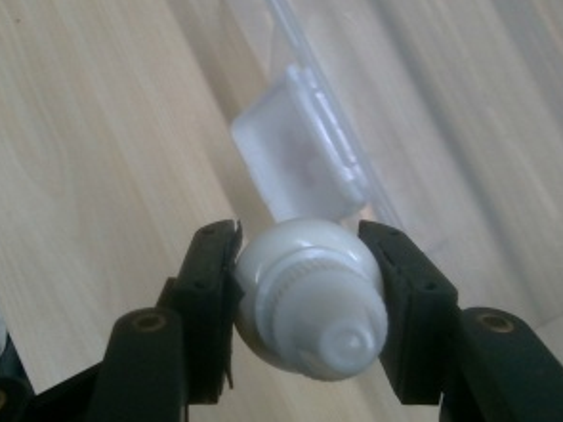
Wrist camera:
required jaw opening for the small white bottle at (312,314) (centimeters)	2.7
